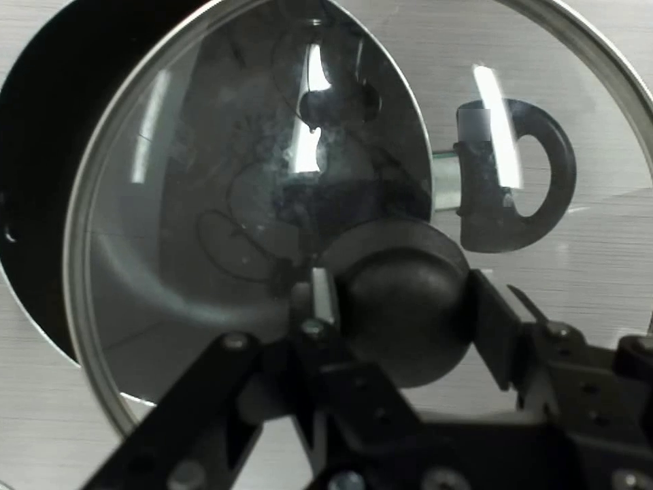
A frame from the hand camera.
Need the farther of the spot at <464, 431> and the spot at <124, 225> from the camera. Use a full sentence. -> Of the spot at <464, 431> and the spot at <124, 225>, the one farther from the camera is the spot at <124, 225>.
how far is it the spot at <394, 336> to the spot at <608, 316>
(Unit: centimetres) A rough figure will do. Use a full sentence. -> The spot at <394, 336> and the spot at <608, 316> sit about 31 cm from each other.
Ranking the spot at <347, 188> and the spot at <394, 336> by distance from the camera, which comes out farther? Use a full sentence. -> Of the pair the spot at <347, 188> and the spot at <394, 336>, the one farther out is the spot at <347, 188>.
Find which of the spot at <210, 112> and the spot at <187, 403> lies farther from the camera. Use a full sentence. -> Between the spot at <187, 403> and the spot at <210, 112>, the one that lies farther from the camera is the spot at <210, 112>.
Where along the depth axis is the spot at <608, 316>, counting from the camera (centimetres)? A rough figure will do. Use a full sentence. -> As far as I can tell, the spot at <608, 316> is 40 cm from the camera.
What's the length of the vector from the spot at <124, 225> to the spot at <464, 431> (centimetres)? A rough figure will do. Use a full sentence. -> Measured in 3D, the distance from the spot at <124, 225> to the spot at <464, 431> is 16 cm.
